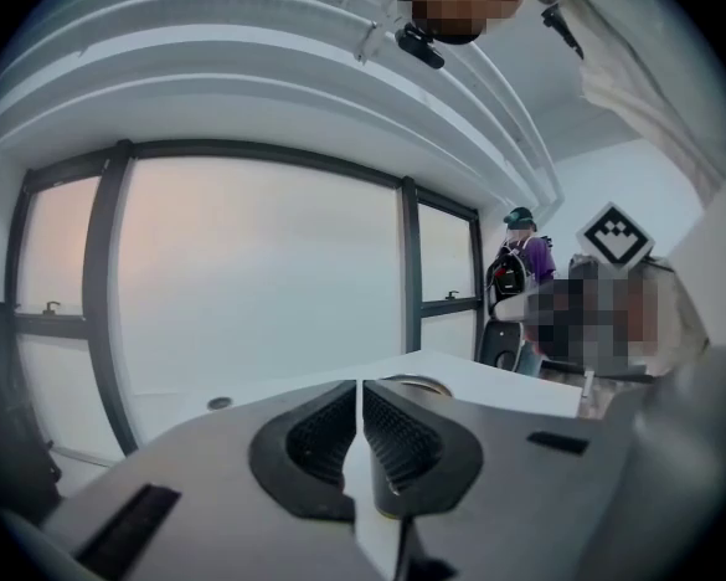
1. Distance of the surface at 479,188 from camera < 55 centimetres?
no
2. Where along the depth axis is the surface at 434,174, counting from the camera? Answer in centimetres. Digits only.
112.4
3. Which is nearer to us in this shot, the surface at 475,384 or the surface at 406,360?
surface at 475,384
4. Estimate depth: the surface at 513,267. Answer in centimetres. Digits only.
99.0
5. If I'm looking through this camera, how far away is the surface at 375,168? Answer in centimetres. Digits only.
107.8
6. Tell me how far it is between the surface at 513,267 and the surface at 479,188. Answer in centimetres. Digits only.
72.3
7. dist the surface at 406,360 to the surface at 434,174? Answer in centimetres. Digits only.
120.3
